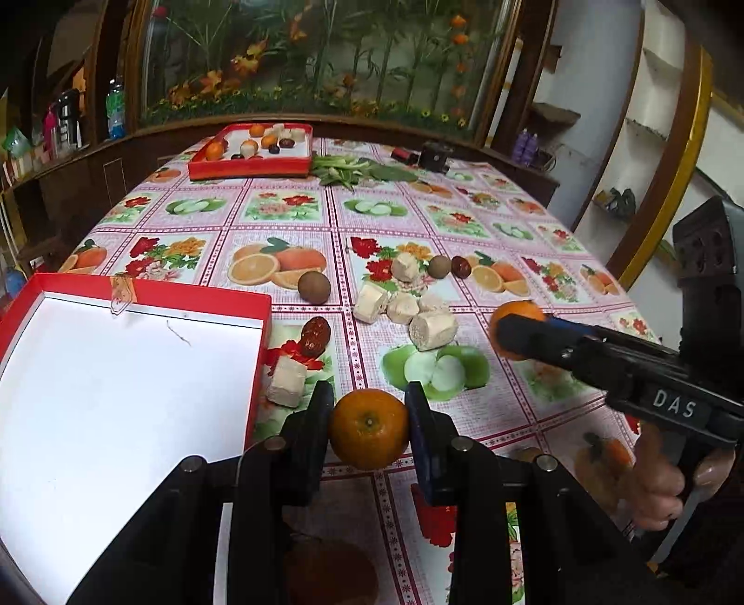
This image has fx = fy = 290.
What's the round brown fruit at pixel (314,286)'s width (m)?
About 0.027m, judging by the image.
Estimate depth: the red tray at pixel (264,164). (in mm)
Estimated at 370mm.
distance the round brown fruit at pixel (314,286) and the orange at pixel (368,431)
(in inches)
5.4in or so.
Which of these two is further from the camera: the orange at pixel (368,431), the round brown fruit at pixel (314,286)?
That would be the round brown fruit.
